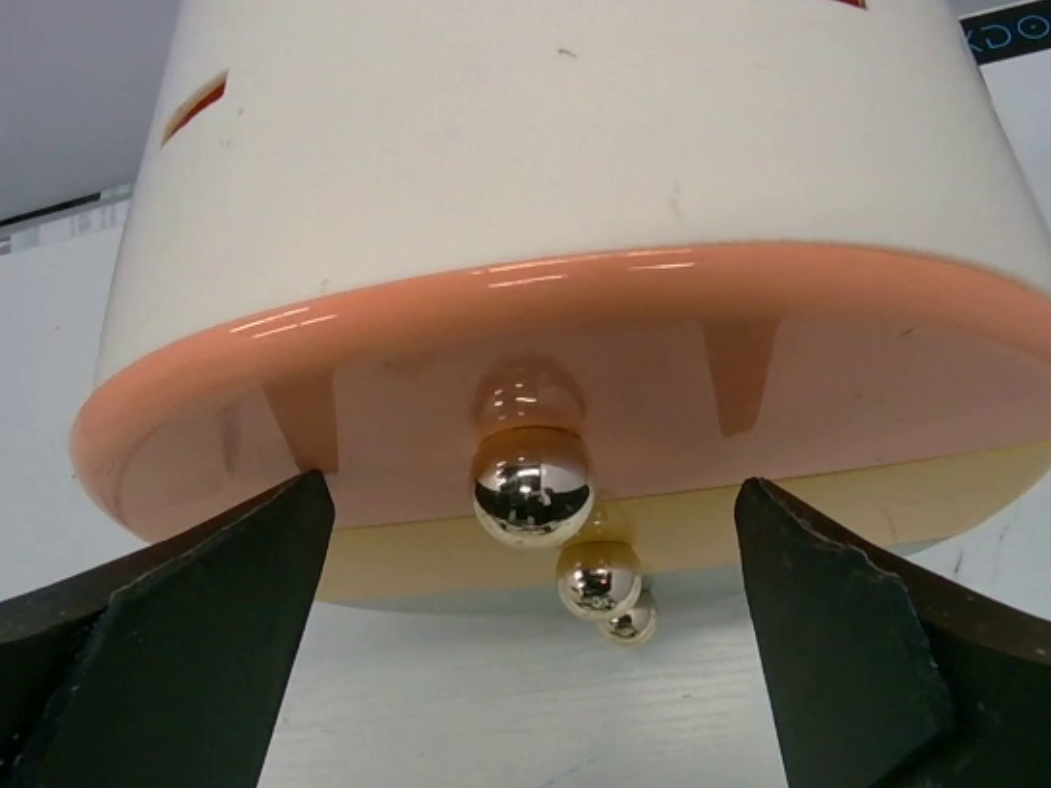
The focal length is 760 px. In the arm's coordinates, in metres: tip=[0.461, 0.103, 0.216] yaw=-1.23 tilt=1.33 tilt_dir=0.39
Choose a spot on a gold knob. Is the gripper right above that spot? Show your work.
Gold knob: at (534, 485)
Where the gripper would land: (530, 497)
Error right in the picture ≈ 0.006 m
Error up in the picture ≈ -0.004 m
Picture right, in the arm's axes = (cos(yaw), sin(yaw)) = (cos(-1.23), sin(-1.23)) = (0.334, -0.942)
Picture up, in the arm's axes = (-sin(yaw), cos(yaw)) = (0.942, 0.334)
Move = error right × picture right + error up × picture up = 0.006 × (0.334, -0.942) + (-0.004) × (0.942, 0.334) = (-0.002, -0.007) m
New position = tip + move = (0.461, 0.103) + (-0.002, -0.007) = (0.459, 0.096) m
Distance to move = √((-0.002)² + (-0.007)²) = 0.007 m
Lined up (within 0.02 m)? 0.007 < 0.02, so yes
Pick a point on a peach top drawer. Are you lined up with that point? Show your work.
Peach top drawer: at (582, 383)
Where the gripper would land: (530, 497)
Error right in the picture ≈ 0.017 m
Error up in the picture ≈ 0.007 m
Picture right, in the arm's axes = (cos(yaw), sin(yaw)) = (cos(-1.23), sin(-1.23)) = (0.334, -0.942)
Picture up, in the arm's axes = (-sin(yaw), cos(yaw)) = (0.942, 0.334)
Move = error right × picture right + error up × picture up = 0.017 × (0.334, -0.942) + 0.007 × (0.942, 0.334) = (0.012, -0.014) m
New position = tip + move = (0.461, 0.103) + (0.012, -0.014) = (0.473, 0.089) m
Distance to move = √(0.012² + (-0.014)²) = 0.018 m
Lined up (within 0.02 m)? 0.018 < 0.02, so yes
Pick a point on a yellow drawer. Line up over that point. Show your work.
Yellow drawer: at (910, 489)
Where the gripper would land: (530, 497)
Error right in the picture ≈ 0.081 m
Error up in the picture ≈ 0.010 m
Picture right, in the arm's axes = (cos(yaw), sin(yaw)) = (cos(-1.23), sin(-1.23)) = (0.334, -0.942)
Picture up, in the arm's axes = (-sin(yaw), cos(yaw)) = (0.942, 0.334)
Move = error right × picture right + error up × picture up = 0.081 × (0.334, -0.942) + 0.010 × (0.942, 0.334) = (0.036, -0.073) m
New position = tip + move = (0.461, 0.103) + (0.036, -0.073) = (0.497, 0.030) m
Distance to move = √(0.036² + (-0.073)²) = 0.081 m
Lined up before moving (within 0.02 m)? 0.081 ≥ 0.02, so no
